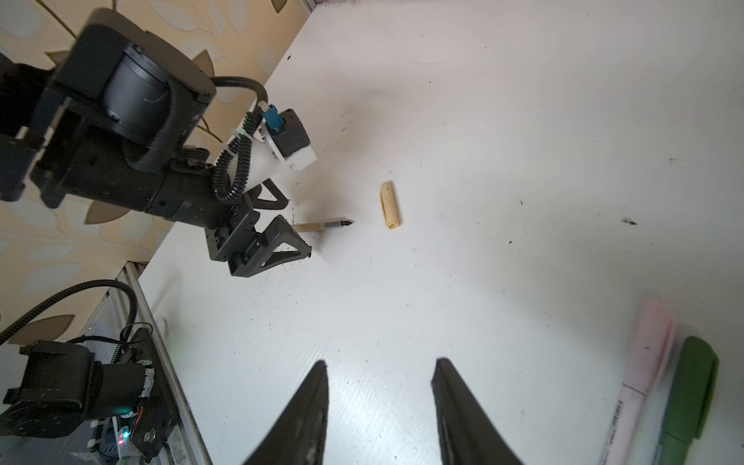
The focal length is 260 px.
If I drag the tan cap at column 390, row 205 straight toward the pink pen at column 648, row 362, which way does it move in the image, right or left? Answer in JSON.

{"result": "right"}

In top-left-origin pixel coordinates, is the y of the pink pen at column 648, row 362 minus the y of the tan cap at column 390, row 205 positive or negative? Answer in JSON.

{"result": "positive"}

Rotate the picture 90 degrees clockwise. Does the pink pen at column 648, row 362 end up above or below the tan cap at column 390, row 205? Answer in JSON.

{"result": "below"}

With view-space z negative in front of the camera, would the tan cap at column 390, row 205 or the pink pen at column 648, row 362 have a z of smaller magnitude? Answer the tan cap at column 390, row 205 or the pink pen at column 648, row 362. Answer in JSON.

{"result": "the pink pen"}

